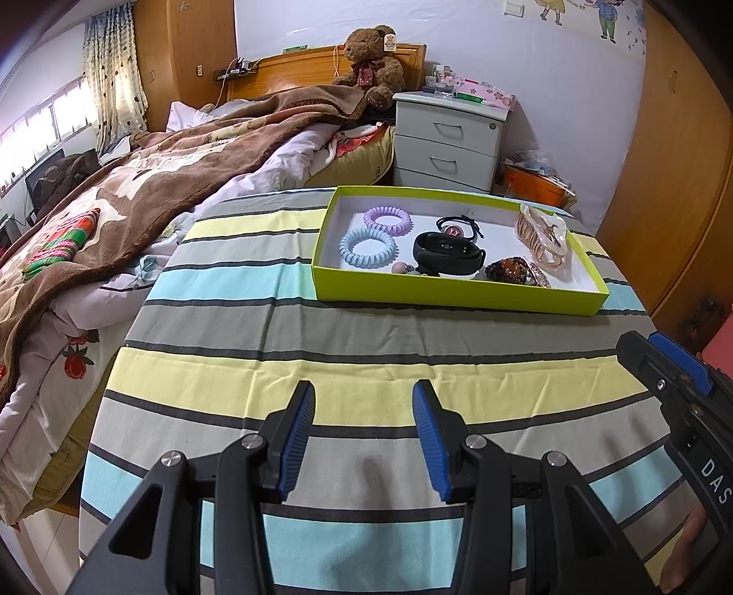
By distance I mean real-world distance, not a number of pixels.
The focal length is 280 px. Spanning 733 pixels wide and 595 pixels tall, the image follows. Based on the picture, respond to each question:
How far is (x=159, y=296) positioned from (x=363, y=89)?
1150 millimetres

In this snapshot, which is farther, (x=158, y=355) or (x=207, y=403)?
(x=158, y=355)

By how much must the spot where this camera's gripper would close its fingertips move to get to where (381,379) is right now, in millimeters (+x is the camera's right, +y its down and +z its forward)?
(13, 7, 49)

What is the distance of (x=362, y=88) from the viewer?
890 millimetres

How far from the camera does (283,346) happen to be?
19.5 centimetres

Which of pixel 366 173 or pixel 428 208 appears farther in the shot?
pixel 366 173

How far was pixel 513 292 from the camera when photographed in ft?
0.648

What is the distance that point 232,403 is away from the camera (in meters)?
0.165

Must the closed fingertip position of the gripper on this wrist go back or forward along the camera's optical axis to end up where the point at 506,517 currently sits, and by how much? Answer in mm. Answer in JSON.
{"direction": "back", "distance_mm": 85}

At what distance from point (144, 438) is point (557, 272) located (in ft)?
1.341

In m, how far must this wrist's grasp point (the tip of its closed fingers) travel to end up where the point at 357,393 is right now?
0.046

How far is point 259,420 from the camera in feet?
0.522

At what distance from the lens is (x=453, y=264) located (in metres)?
0.219

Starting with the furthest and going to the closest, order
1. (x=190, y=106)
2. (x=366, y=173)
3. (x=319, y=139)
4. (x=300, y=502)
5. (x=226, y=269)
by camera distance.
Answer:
(x=190, y=106)
(x=366, y=173)
(x=319, y=139)
(x=226, y=269)
(x=300, y=502)

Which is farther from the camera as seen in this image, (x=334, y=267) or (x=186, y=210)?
(x=186, y=210)

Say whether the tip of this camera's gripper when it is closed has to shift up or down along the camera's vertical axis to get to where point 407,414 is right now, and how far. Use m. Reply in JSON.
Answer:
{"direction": "down", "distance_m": 0.027}

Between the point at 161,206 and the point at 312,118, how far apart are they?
50.6cm

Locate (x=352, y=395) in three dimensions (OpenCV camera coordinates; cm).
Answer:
(-0.6, 5.1, 17.3)

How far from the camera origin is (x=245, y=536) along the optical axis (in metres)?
0.041

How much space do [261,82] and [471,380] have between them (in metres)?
2.056

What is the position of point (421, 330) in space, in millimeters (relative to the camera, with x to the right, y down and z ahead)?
(44, 12, 205)

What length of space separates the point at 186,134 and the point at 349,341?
1.453 m

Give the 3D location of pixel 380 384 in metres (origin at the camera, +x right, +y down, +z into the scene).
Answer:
(0.012, 0.045, 0.178)

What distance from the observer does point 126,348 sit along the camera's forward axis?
18.8 centimetres

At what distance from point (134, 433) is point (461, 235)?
0.336 meters

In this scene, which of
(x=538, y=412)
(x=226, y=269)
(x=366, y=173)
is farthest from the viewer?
(x=366, y=173)

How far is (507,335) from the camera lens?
7.96 inches
